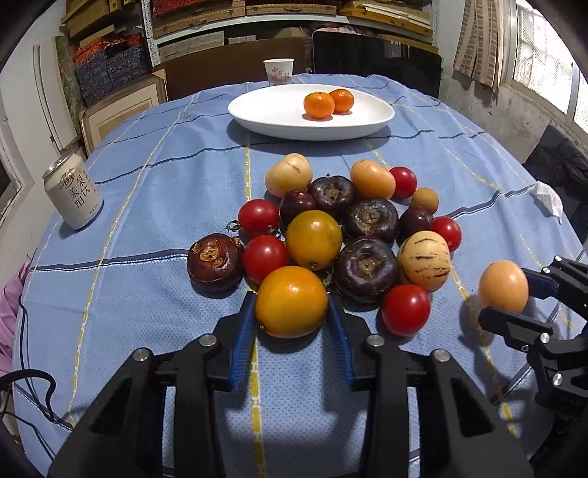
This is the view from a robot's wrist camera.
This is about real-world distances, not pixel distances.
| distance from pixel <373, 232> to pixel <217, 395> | 6in |
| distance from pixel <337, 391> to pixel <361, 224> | 4in |
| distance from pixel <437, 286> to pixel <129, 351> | 8in |
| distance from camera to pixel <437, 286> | 5in |
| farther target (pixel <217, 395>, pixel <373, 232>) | pixel <373, 232> |
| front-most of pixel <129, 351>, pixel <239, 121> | pixel <129, 351> |
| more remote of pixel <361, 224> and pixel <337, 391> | pixel <361, 224> |
